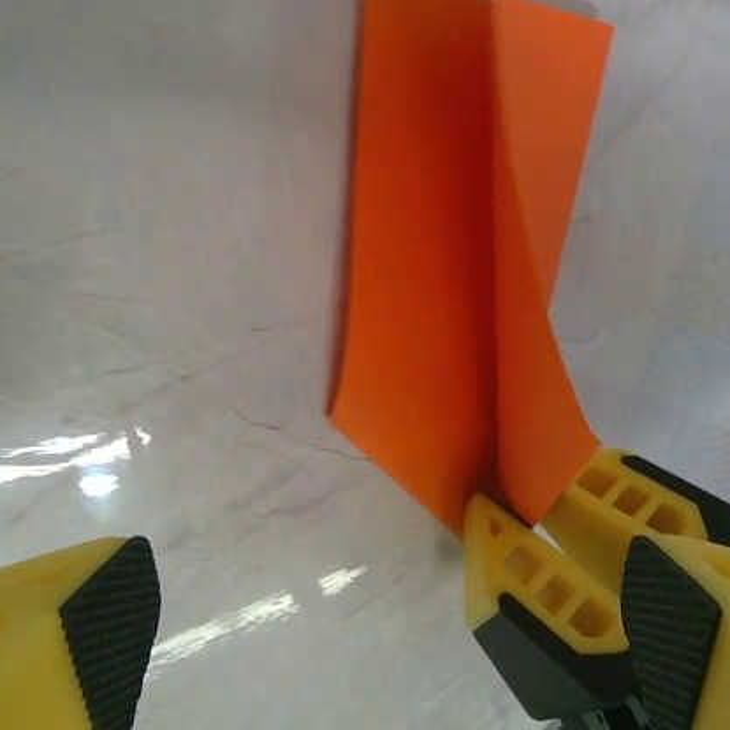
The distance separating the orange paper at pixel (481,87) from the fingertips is 12 centimetres.
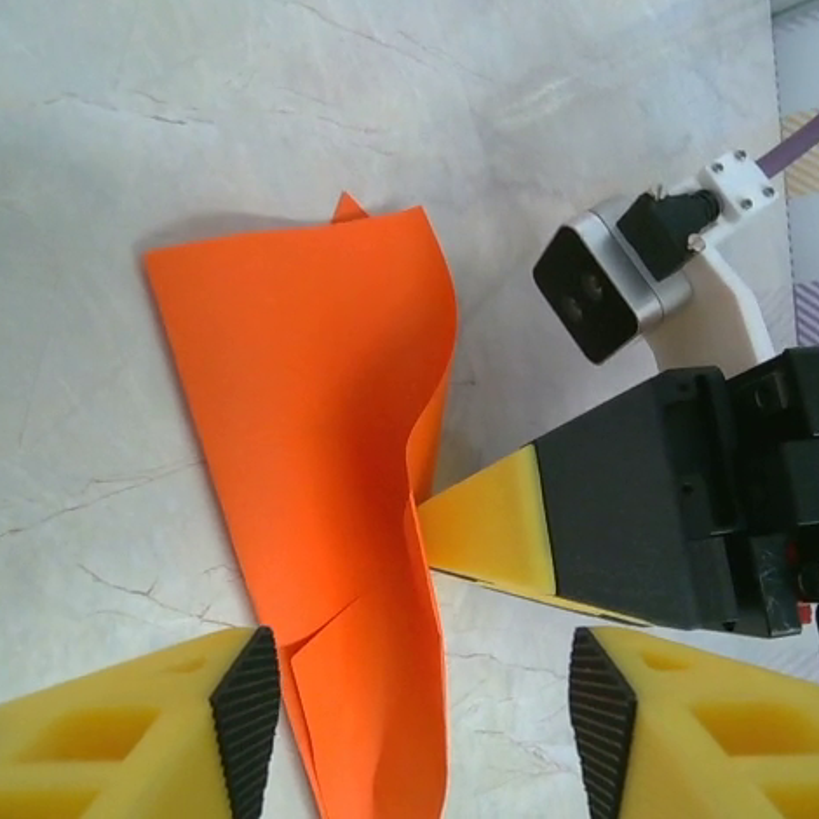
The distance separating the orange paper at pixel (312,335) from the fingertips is 11 centimetres.
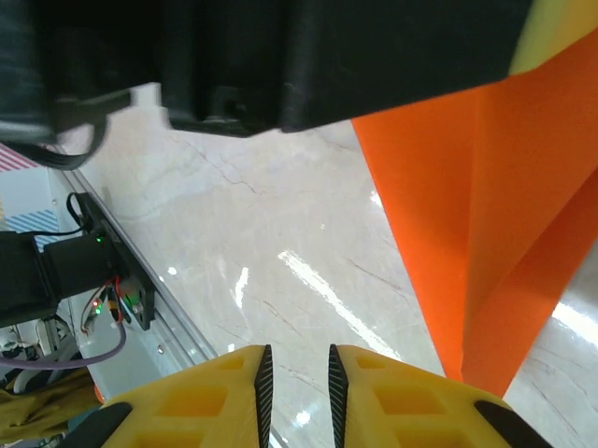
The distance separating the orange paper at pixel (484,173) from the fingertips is 7 centimetres.
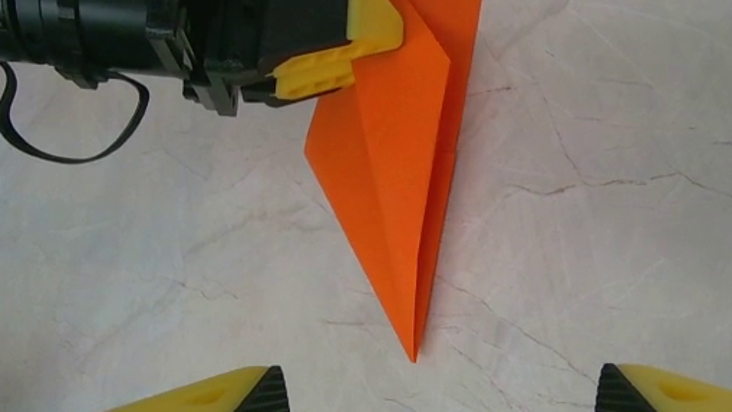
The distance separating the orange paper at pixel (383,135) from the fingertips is 18 centimetres.
